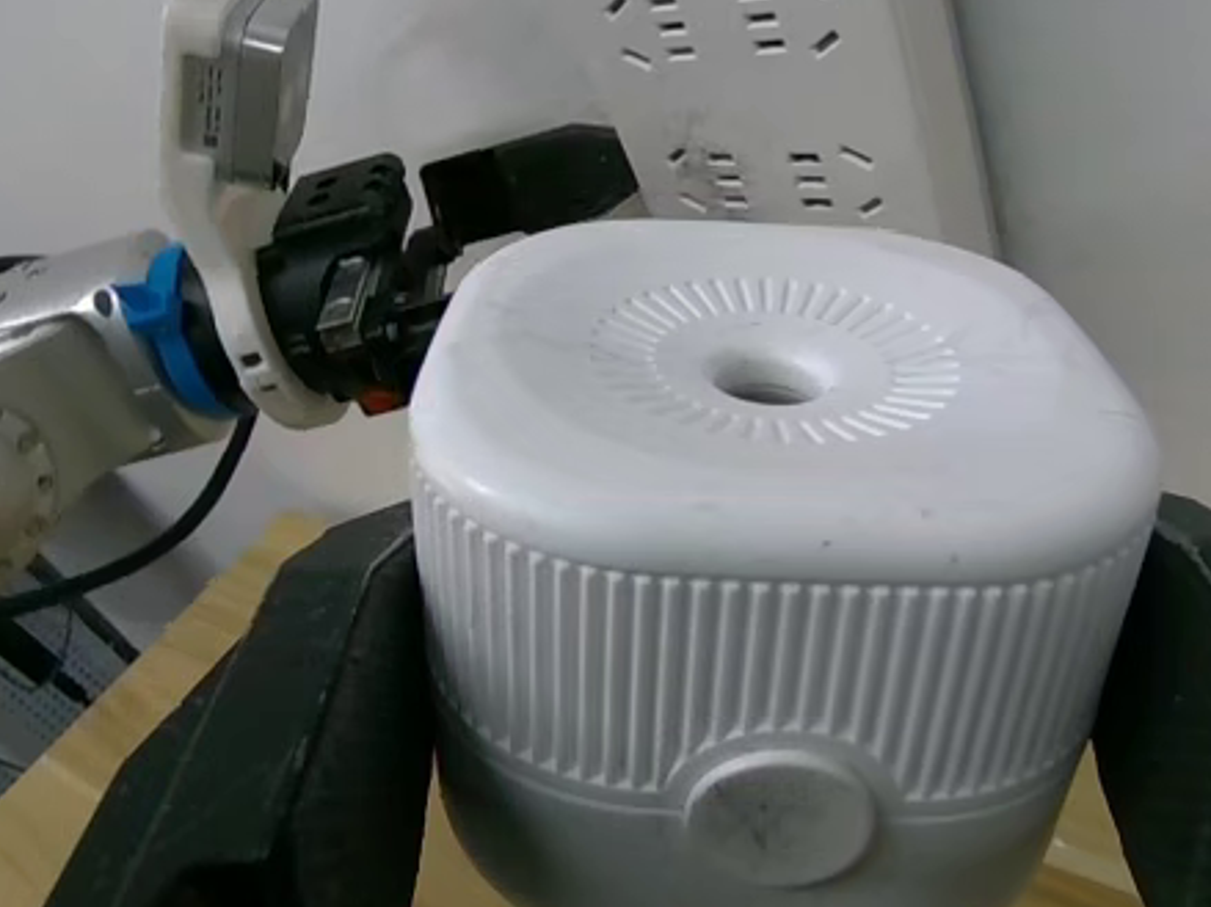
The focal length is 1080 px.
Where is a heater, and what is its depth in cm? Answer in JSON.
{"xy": [782, 519], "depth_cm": 6.6}
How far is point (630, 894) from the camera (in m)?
0.079
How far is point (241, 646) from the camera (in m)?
0.074
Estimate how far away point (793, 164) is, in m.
0.248
